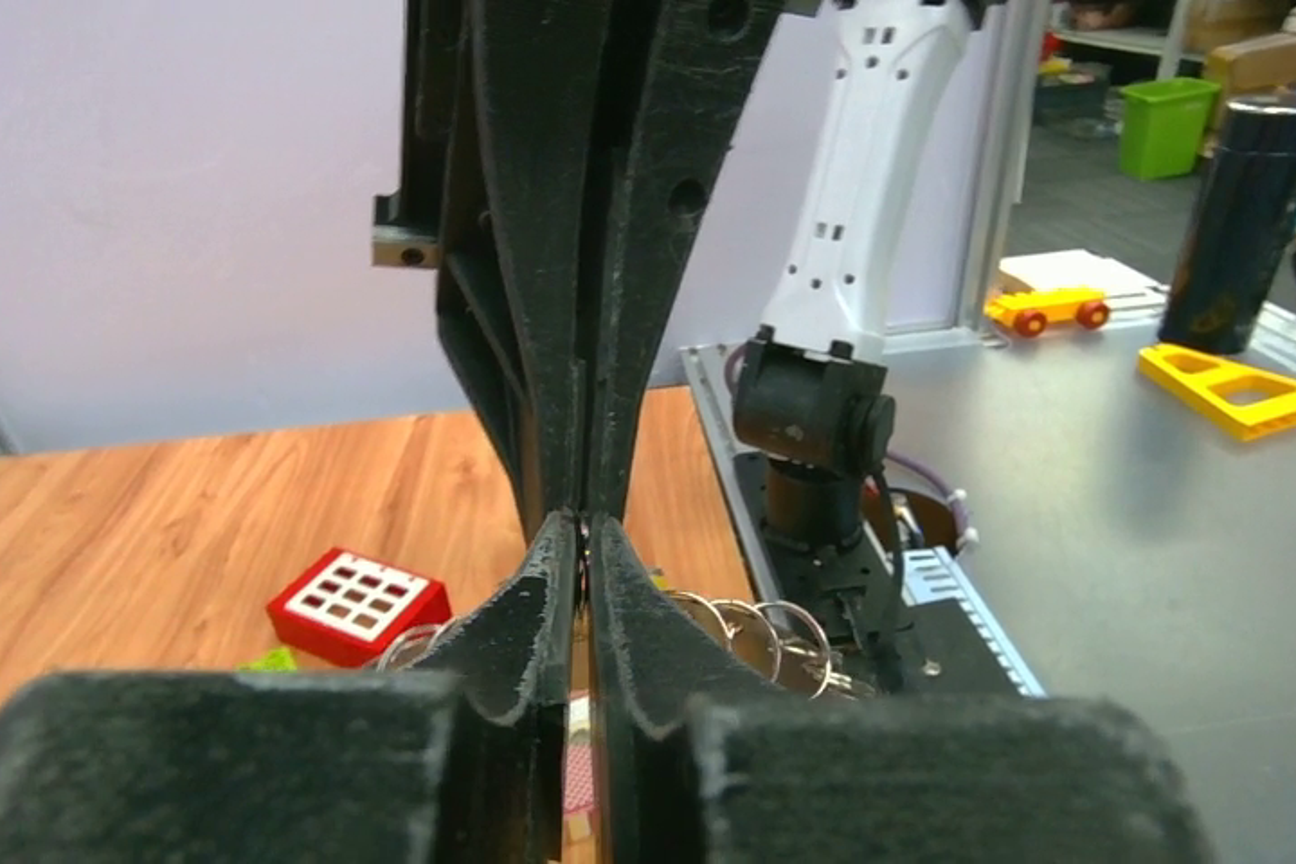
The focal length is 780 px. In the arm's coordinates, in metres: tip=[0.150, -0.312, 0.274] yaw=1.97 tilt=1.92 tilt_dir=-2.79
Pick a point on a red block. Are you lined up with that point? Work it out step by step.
Red block: at (355, 605)
Where the gripper would land if lowered straight down: below the picture
Gap right in the picture: about -0.174 m
Gap up in the picture: about 0.239 m
Picture right, in the arm's axes = (cos(yaw), sin(yaw)) = (cos(1.97), sin(1.97)) = (-0.389, 0.921)
Picture up, in the arm's axes = (-sin(yaw), cos(yaw)) = (-0.921, -0.389)
Move = gap right * picture right + gap up * picture up = -0.174 * (-0.389, 0.921) + 0.239 * (-0.921, -0.389) = (-0.152, -0.253) m
New position = tip + move = (0.150, -0.312) + (-0.152, -0.253) = (-0.002, -0.565) m
Distance to move = sqrt((-0.152)^2 + (-0.253)^2) = 0.295 m
Lined up (within 0.02 m)? 0.295 >= 0.02, so no
